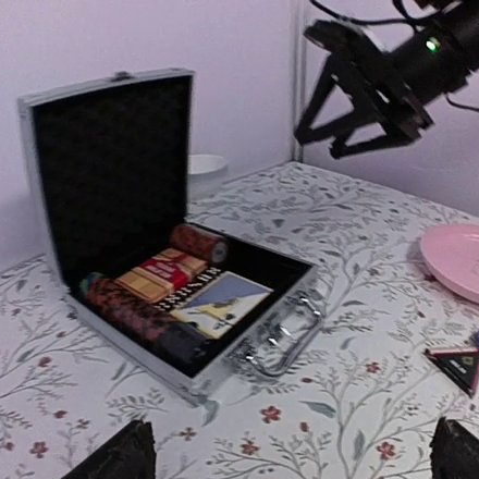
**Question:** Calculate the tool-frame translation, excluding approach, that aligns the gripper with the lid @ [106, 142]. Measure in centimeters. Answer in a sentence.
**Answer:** In the gripper frame, pointing the fingers straight at the lid @ [106, 142] calls for a shift of 19.3cm left and 4.8cm up.

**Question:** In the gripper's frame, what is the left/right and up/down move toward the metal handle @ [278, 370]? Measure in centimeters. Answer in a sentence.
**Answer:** The alignment correction needed for the metal handle @ [278, 370] in the gripper frame is 1.4cm left and 14.1cm down.

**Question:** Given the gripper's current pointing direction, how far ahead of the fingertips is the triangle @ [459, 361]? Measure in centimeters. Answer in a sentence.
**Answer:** The remaining forward travel before the fingers are even with the triangle @ [459, 361] is 18.3cm.

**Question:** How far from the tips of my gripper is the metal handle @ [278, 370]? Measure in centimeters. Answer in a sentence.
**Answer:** The gap between the jaw tips and the metal handle @ [278, 370] is about 23.0cm.

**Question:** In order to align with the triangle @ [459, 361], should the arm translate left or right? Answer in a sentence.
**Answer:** The lateral correction needed for the triangle @ [459, 361] is to the right.

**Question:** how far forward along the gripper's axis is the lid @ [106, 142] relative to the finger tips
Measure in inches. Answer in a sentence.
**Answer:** Along where the gripper points, the separation between its tips and the lid @ [106, 142] is 11.5in.

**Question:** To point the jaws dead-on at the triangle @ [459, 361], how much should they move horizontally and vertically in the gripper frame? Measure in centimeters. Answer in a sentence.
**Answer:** In gripper coordinates, pointing the fingers straight at the triangle @ [459, 361] calls for a shift of 15.8cm right and 14.1cm down.

